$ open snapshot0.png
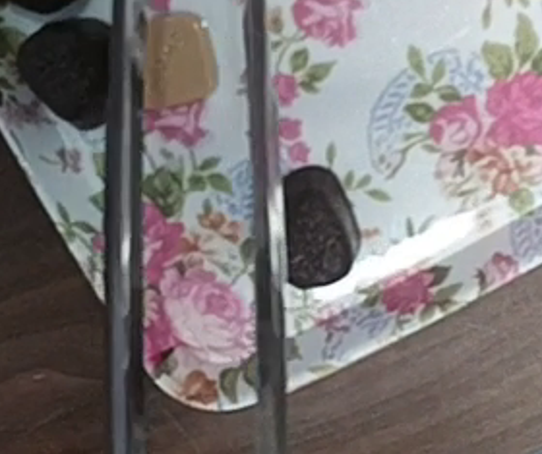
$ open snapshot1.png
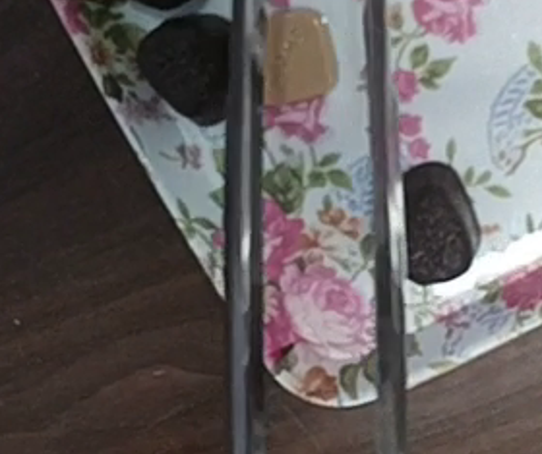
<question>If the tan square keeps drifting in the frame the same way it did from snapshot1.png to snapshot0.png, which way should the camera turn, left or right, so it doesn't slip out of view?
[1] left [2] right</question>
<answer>1</answer>
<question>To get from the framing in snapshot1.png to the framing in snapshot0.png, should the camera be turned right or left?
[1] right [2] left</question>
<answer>1</answer>
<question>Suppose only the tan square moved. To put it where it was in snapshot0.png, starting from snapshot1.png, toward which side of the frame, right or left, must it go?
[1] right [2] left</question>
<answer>2</answer>
